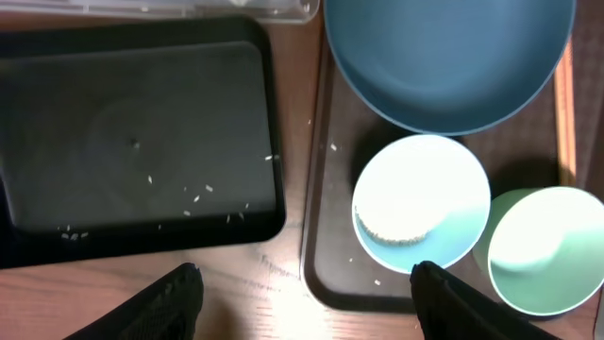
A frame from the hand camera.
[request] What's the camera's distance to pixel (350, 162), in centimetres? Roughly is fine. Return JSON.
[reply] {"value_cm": 30}
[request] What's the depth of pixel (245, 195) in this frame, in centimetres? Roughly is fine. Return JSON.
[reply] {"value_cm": 30}
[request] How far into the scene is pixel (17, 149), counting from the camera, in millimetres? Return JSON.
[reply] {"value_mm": 281}
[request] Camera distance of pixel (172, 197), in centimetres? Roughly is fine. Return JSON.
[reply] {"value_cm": 29}
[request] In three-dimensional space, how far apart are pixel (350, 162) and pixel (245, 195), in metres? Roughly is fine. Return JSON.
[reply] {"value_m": 0.11}
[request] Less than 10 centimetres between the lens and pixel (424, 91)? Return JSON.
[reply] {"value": false}
